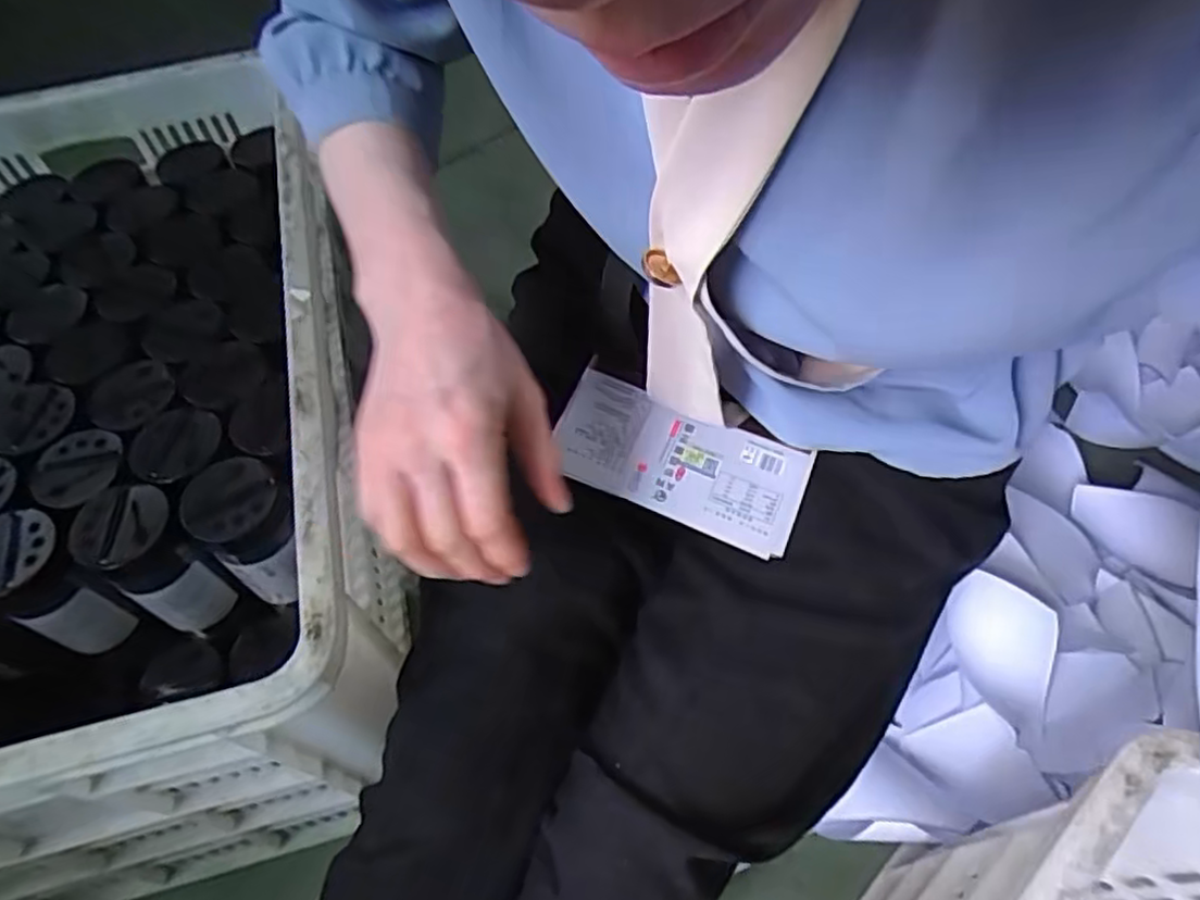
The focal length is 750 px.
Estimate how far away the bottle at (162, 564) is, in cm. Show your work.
Opposite edges: (98, 494), (203, 634)
Real size ≈ 12.9 cm
Size in the image = √((203 - 98)² + (634 - 494)²) = 175 px
Depth = focal length × real size / size in the image = 750 × 12.9 / 175 = 55.3 cm
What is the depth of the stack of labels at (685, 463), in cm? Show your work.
Opposite edges: (559, 418), (798, 511)
Real size ≈ 16.6 cm
Size in the image = √((798 - 559)² + (511 - 418)²) = 256 px
Depth = focal length × real size / size in the image = 750 × 16.6 / 256 = 48.6 cm
